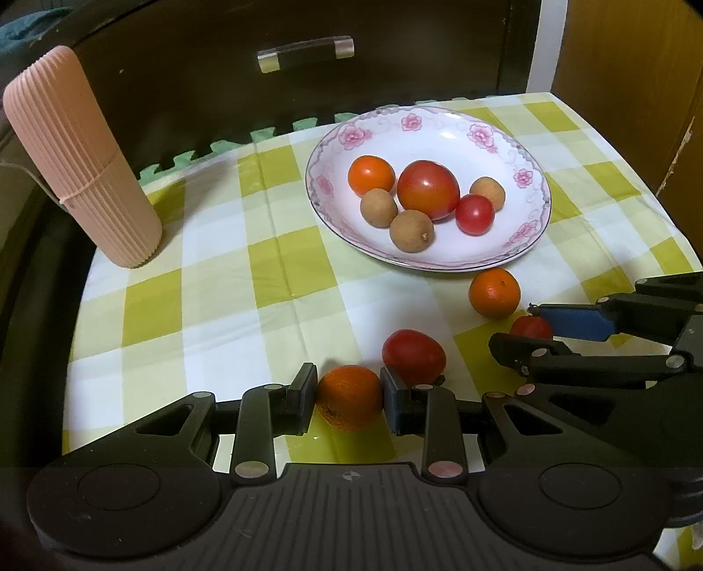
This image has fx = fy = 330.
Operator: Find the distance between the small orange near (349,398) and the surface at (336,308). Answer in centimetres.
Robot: about 8 centimetres
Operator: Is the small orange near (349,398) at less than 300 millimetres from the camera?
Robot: yes
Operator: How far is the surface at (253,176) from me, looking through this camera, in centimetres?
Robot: about 28 centimetres
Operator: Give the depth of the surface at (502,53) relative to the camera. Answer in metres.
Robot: about 0.28 metres
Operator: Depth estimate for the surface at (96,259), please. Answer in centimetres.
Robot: about 24 centimetres
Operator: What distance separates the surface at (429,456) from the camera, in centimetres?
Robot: about 7 centimetres
